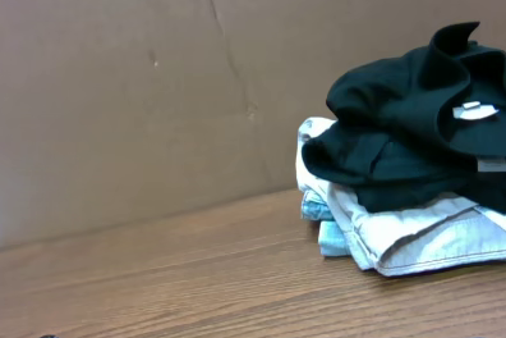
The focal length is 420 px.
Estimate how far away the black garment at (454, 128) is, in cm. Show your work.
Real size ≈ 14.1 cm
Endpoints: (450, 191), (461, 25)
Size in pixels = √((461 - 450)² + (191 - 25)²) = 166 px
Depth = focal length · real size / size in pixels = 420 · 14.1 / 166 = 35.7 cm
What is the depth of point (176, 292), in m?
0.478
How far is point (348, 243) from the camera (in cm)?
41.2
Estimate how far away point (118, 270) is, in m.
0.567
